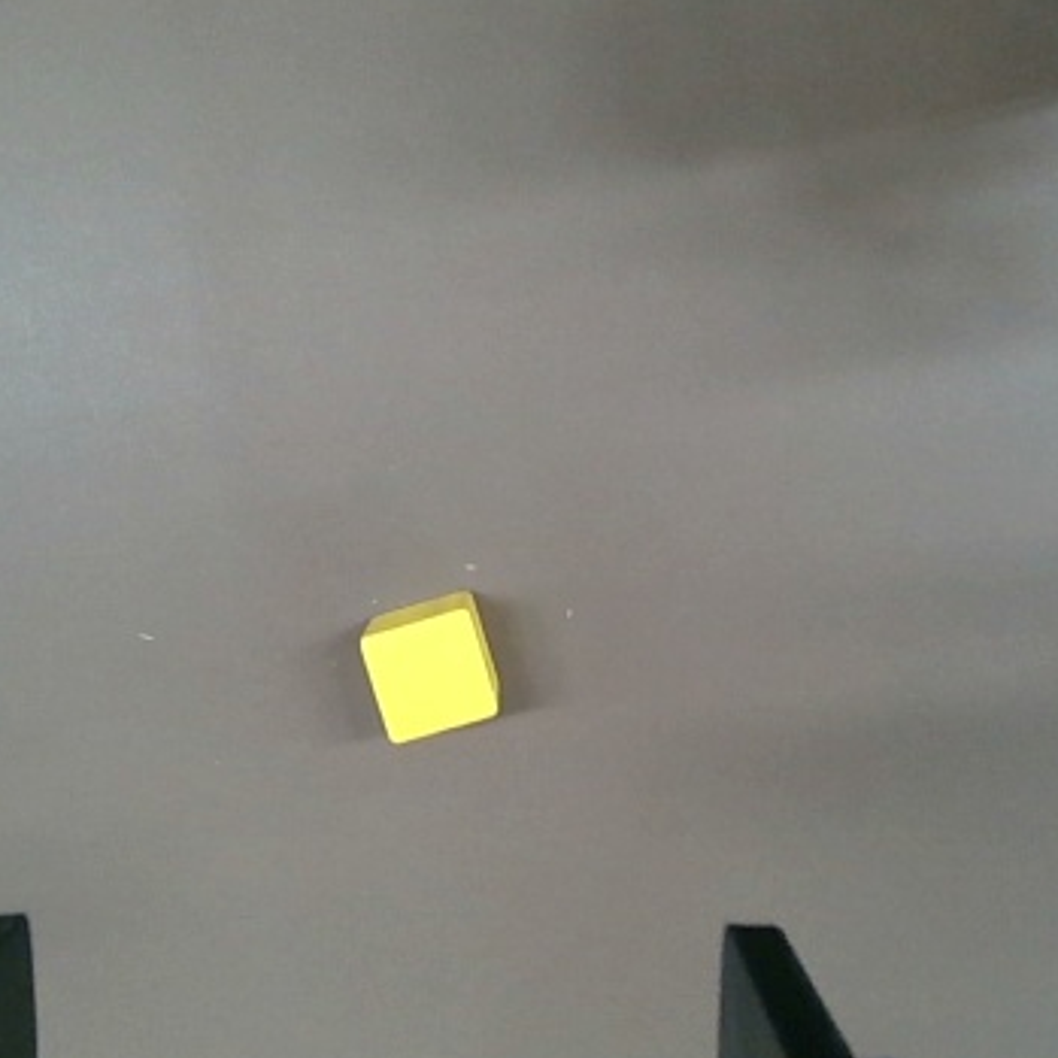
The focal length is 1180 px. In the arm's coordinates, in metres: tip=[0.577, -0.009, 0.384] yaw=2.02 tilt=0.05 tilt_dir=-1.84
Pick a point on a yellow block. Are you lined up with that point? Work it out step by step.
Yellow block: pixel (428, 656)
Spot straight below the gripper: (463, 594)
Error right in the image ≈ -0.014 m
Error up in the image ≈ -0.023 m
Image right, in the arm's axes = (cos(yaw), sin(yaw)) = (cos(2.02), sin(2.02)) = (-0.434, 0.901)
Image up, in the arm's axes = (-sin(yaw), cos(yaw)) = (-0.901, -0.434)
Move = error right × image right + error up × image up = -0.014 × (-0.434, 0.901) + (-0.023) × (-0.901, -0.434) = (0.027, -0.003) m
Goal = tip + move = (0.577, -0.009) + (0.027, -0.003) = (0.604, -0.012) m
Distance to move = √(0.027² + (-0.003)²) = 0.027 m
Lined up (within 0.02 m)? 0.027 ≥ 0.02, so no
